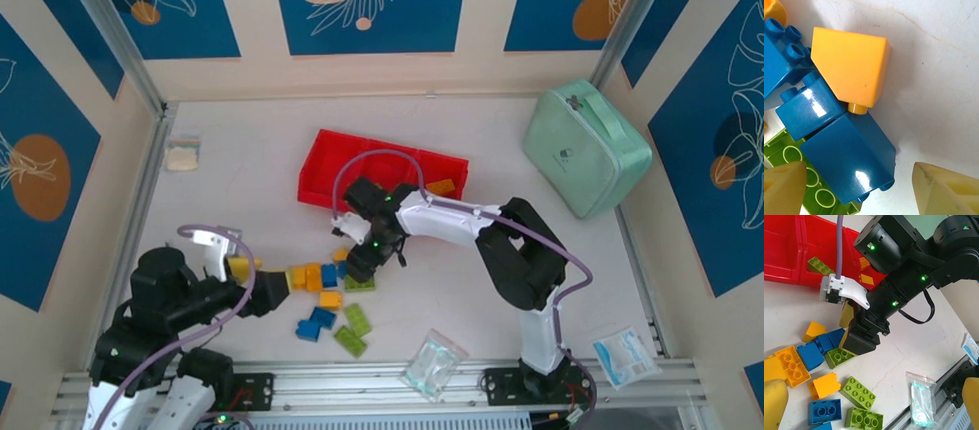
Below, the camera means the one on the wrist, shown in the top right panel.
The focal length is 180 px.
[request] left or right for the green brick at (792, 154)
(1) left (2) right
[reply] 1
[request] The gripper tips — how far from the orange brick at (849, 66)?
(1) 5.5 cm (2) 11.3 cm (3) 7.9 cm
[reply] 1
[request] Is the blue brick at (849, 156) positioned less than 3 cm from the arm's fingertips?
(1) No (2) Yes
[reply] 2
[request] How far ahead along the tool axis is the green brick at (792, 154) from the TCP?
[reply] 1.3 cm
